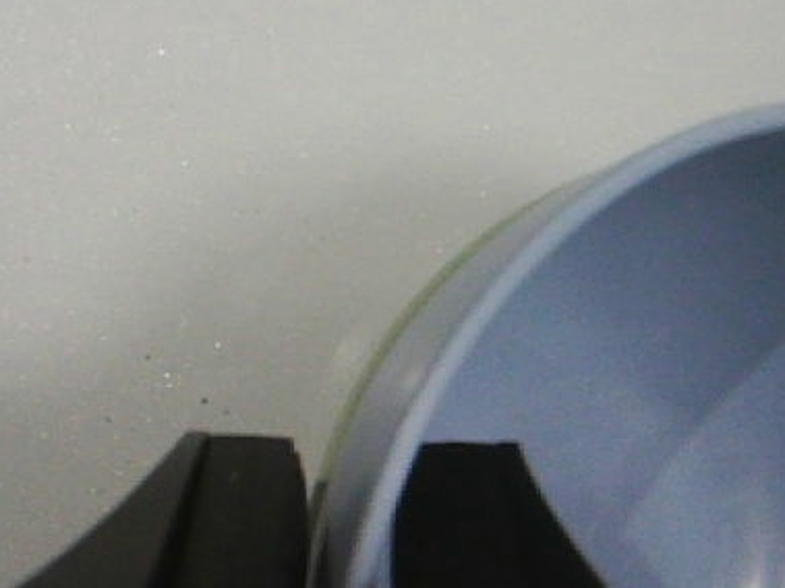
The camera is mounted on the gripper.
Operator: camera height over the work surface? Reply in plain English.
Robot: The camera is at 199 mm.
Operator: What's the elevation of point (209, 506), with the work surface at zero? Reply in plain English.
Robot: Its height is 99 mm.
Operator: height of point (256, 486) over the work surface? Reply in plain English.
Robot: Its height is 95 mm.
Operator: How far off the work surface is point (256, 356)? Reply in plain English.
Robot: Its height is 0 mm.
